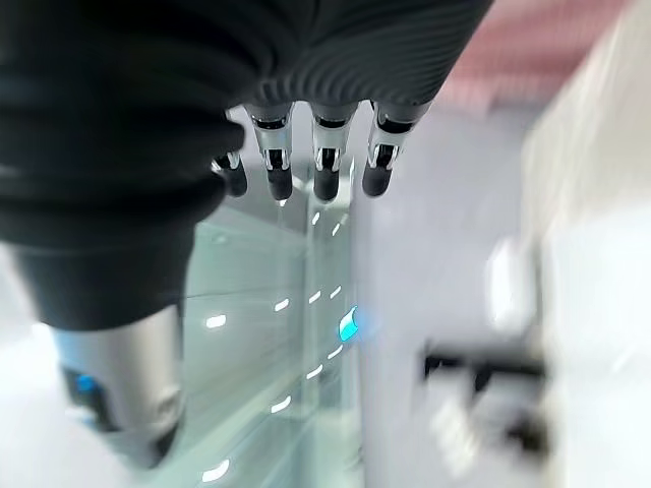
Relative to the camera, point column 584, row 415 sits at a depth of 42.3 cm.
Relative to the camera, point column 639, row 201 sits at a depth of 29.1 cm.
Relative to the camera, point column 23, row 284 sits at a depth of 6.0 cm.
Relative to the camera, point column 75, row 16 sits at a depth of 4.4 cm.
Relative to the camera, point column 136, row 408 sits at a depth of 7.9 cm.
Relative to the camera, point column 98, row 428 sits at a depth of 8.2 cm.
